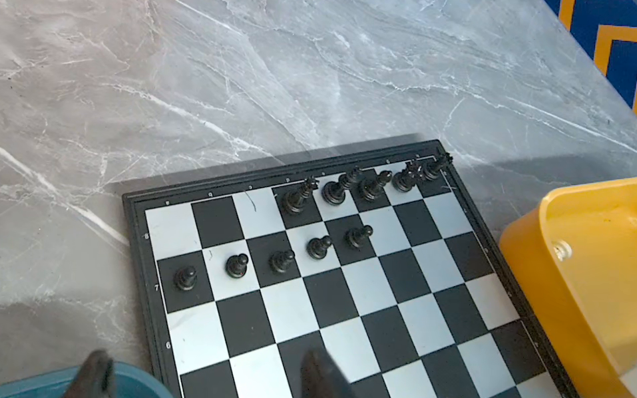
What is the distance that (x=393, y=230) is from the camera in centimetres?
41.8

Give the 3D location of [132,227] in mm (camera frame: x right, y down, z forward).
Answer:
(-137, 20, 316)

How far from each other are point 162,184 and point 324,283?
0.148 meters

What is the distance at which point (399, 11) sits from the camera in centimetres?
58.2

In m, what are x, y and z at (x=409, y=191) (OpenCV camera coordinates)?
(0.076, -0.010, 0.440)

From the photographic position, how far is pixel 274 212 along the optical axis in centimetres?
37.3

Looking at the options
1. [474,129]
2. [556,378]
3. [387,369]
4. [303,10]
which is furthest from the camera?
[474,129]

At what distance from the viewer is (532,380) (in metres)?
0.421

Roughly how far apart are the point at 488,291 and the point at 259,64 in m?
0.279

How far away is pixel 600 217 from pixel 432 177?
211mm

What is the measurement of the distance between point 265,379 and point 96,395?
0.842ft

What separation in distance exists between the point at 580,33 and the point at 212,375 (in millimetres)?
758

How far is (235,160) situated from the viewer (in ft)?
1.307

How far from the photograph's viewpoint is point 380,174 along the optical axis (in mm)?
397

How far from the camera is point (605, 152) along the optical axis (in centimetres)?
62.5

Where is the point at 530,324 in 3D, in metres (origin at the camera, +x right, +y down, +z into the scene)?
(0.164, 0.090, 0.441)

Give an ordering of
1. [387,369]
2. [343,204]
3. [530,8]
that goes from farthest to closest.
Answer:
[530,8], [343,204], [387,369]

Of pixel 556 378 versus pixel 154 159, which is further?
pixel 556 378

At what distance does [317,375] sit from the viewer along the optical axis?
0.092m

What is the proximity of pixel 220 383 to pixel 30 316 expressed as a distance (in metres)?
0.135

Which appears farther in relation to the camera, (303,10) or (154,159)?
(303,10)

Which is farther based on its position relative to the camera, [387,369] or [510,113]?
[510,113]

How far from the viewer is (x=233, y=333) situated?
32.4 centimetres
